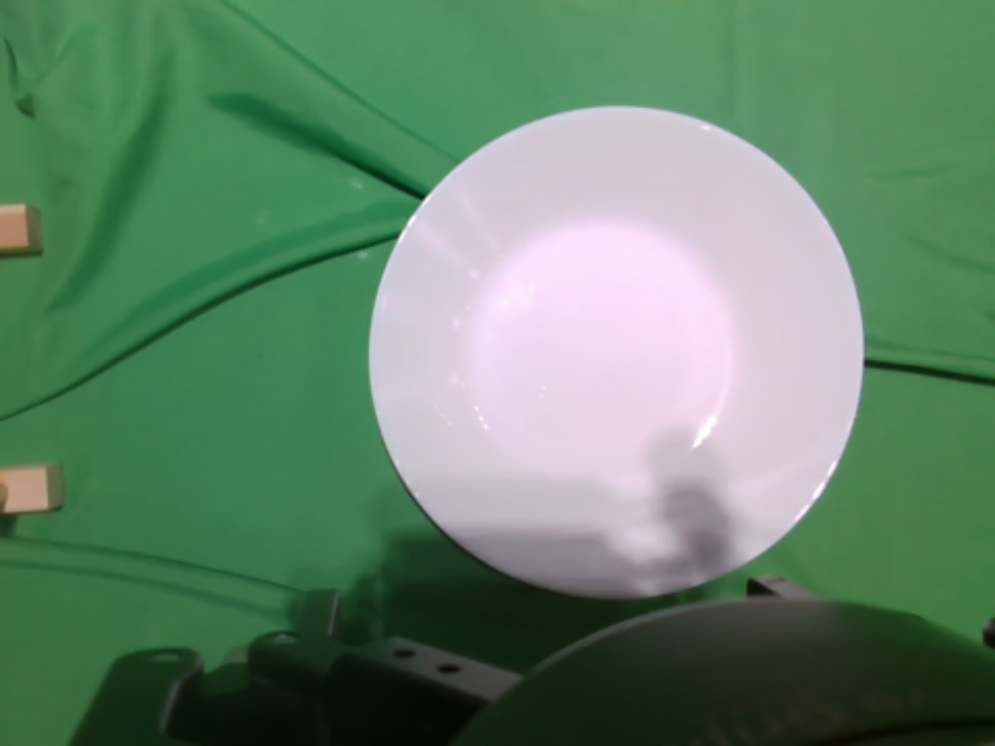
Query: Give me the depth of the dish near (616, 330).
Result: Depth: 41.8cm.
Query: Does the dish near (616, 330) have a width larger than 10cm? Write 1 for yes and 0 for no.
Result: 1
